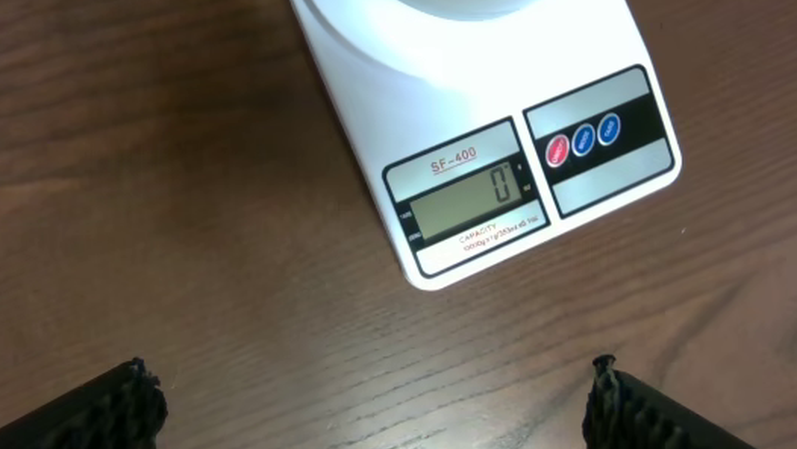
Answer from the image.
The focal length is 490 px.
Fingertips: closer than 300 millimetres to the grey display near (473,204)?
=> yep
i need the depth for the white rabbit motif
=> white rabbit motif not visible
